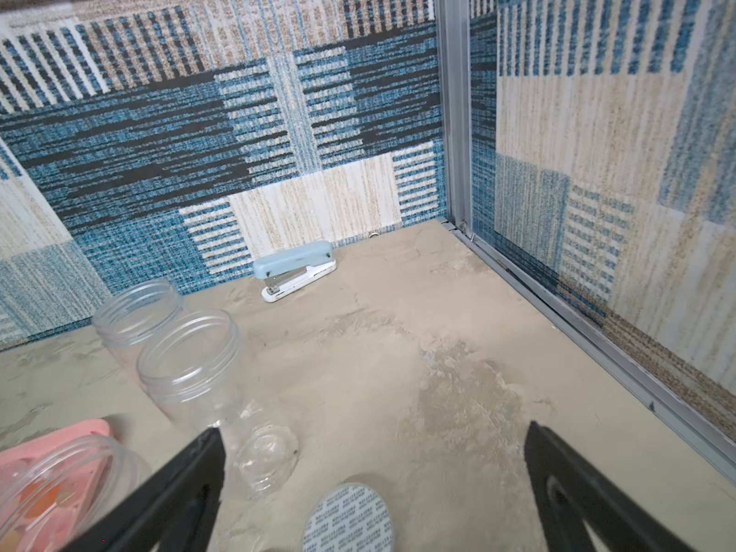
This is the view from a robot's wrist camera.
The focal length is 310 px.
Query: Kindly provide the distance between point x=530, y=459 and point x=492, y=369. Answer in inches. A rough figure will do. Just the number.
Result: 7
Query: Kindly provide the distance between point x=405, y=493 and point x=390, y=230. Answer in inches. A rough figure will do. Just the number.
Result: 16
Query: Kindly provide the distance between point x=244, y=25 and point x=305, y=308. Answer in inches. A rough figure will do. Just the number.
Result: 13
Query: camera to point x=530, y=459 distance pls
Answer in inches. A rough figure will do. Just the number.
Result: 4
